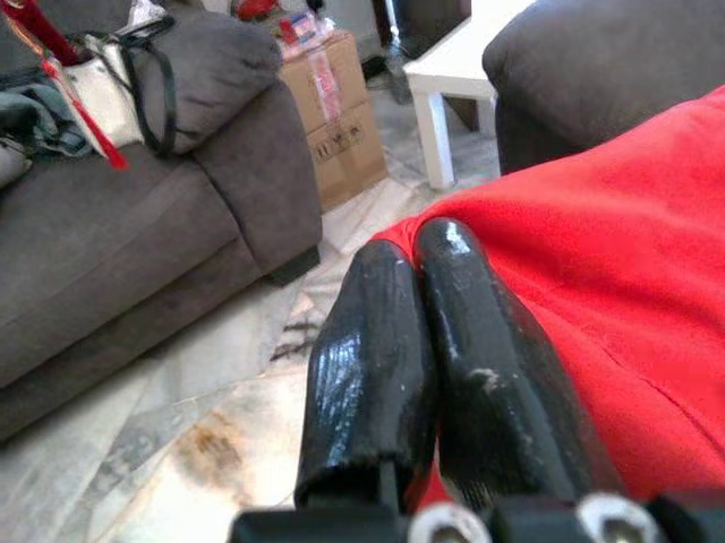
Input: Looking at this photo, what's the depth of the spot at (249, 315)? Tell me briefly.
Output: 1.067m or so.
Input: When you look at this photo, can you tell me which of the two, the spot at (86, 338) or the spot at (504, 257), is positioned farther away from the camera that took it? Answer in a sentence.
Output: The spot at (86, 338) is deeper.
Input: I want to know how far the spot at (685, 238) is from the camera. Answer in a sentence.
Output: The spot at (685, 238) sits about 0.098m away.
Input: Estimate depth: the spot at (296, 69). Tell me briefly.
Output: Around 1.023m.
